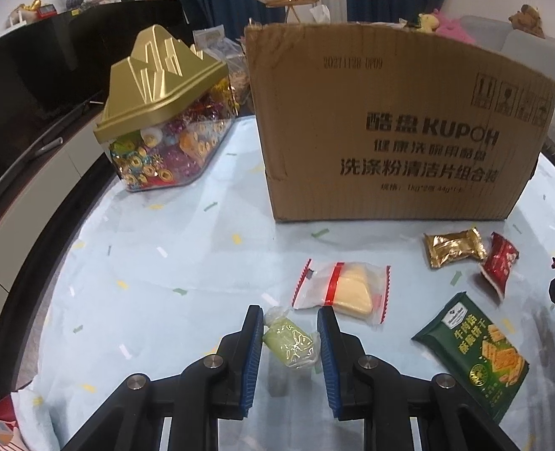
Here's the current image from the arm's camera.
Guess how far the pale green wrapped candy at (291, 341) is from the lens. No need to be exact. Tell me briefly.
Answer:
About 110 mm.
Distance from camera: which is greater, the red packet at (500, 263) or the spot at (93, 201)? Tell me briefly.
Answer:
The spot at (93, 201) sits farther back.
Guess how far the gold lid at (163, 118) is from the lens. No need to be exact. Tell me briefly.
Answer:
Somewhere near 223 mm.
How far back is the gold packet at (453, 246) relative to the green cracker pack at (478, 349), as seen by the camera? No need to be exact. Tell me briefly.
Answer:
It's 60 mm farther away.
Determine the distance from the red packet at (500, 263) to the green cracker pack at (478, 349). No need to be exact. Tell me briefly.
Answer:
roughly 73 mm
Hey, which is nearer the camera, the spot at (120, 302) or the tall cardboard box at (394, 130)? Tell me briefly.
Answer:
The tall cardboard box at (394, 130) is in front.
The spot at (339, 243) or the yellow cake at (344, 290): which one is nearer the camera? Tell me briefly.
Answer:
That's the yellow cake at (344, 290).
